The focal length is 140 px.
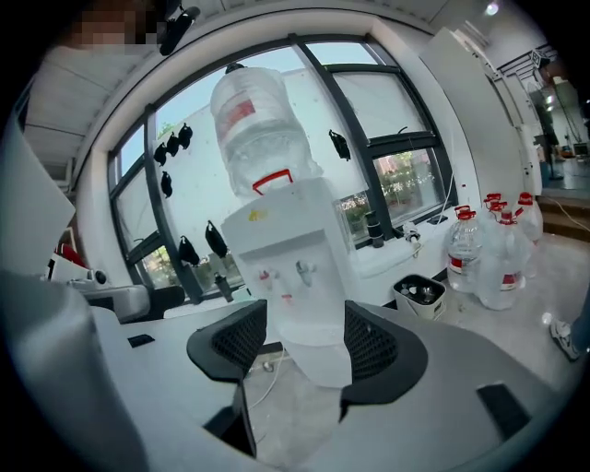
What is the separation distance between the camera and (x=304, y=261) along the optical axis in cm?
33.2

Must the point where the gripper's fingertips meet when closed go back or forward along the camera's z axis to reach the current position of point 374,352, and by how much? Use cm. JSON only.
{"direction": "back", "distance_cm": 5.0}

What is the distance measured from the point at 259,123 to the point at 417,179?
1370mm

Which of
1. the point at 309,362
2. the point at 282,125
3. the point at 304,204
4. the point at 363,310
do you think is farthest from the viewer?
the point at 309,362

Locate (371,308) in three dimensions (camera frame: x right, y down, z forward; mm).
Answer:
(44, 47, 79)

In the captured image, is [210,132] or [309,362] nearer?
[309,362]

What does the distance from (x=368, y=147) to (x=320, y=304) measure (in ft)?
3.492

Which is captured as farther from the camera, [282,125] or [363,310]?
[282,125]

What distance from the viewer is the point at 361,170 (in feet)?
3.009

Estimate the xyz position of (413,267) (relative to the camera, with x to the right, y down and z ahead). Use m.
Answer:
(0.673, 0.195, 0.700)

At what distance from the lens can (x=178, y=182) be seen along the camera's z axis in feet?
2.975

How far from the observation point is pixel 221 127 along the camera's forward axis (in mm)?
314

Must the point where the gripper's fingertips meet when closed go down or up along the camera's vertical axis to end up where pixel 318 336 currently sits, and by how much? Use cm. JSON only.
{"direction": "down", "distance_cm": 22.7}

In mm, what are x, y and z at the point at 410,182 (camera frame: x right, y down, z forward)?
(953, -471, 996)

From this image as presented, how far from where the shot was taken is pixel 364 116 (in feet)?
2.744

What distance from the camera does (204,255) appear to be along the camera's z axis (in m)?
1.018

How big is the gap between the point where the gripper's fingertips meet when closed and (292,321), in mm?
365

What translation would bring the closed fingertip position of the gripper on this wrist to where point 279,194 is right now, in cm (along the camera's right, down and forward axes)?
(-3.7, -13.5, 16.1)

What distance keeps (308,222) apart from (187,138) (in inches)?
54.04

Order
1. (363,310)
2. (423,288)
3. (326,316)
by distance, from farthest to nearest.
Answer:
(423,288), (326,316), (363,310)

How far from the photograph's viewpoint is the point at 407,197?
1.014 m

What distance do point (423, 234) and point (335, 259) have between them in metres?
0.925

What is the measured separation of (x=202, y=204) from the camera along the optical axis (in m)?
0.950

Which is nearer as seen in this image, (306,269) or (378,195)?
(306,269)

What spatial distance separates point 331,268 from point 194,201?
1184 mm

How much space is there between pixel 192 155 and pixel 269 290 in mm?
1250

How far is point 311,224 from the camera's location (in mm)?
264
